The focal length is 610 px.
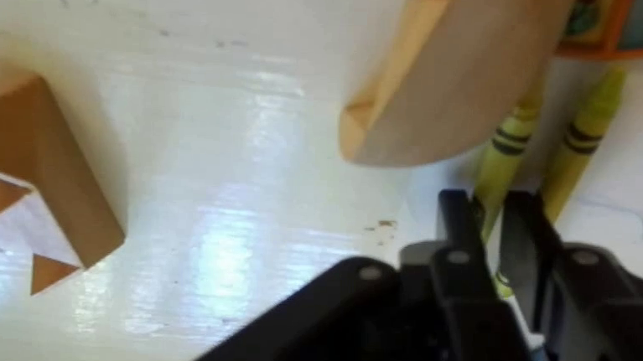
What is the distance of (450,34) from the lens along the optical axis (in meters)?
0.101

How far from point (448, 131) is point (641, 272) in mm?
118

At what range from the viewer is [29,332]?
239 mm

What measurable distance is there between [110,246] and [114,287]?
1.43 inches

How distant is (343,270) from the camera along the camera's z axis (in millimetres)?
120

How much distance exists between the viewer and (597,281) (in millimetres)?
115

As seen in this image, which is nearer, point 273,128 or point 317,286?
point 317,286

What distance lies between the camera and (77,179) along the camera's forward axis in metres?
0.162

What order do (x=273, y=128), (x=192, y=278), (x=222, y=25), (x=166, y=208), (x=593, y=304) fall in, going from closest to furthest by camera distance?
(x=593, y=304) → (x=222, y=25) → (x=273, y=128) → (x=166, y=208) → (x=192, y=278)

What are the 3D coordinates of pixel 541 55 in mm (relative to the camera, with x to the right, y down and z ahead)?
(38, -22, 104)

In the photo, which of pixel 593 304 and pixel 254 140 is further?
pixel 254 140

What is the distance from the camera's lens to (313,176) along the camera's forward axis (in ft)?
0.547

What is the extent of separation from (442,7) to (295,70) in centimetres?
4.8

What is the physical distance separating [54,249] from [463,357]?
4.46 inches

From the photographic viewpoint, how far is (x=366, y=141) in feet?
0.400

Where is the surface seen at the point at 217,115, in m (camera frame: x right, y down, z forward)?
(-0.025, -0.016, 0.152)

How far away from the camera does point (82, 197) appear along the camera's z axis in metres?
0.164

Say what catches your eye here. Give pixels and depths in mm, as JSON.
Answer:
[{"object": "curved wooden block", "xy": [475, 58], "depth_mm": 104}, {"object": "brown notched block", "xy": [57, 174], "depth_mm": 152}]
